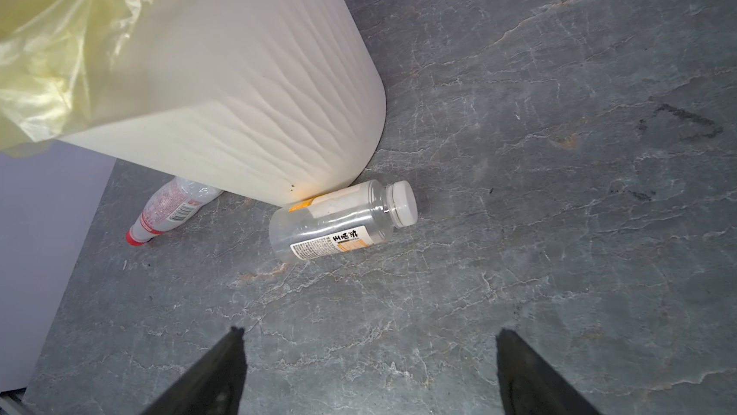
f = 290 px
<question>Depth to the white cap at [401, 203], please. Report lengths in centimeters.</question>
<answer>26 cm</answer>
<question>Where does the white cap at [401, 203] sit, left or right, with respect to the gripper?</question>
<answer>right</answer>
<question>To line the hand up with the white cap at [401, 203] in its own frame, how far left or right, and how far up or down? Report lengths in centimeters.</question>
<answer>right: 3 cm and down: 5 cm</answer>
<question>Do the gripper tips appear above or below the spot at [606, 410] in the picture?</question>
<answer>above</answer>
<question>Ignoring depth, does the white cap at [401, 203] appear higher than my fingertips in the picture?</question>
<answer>yes</answer>
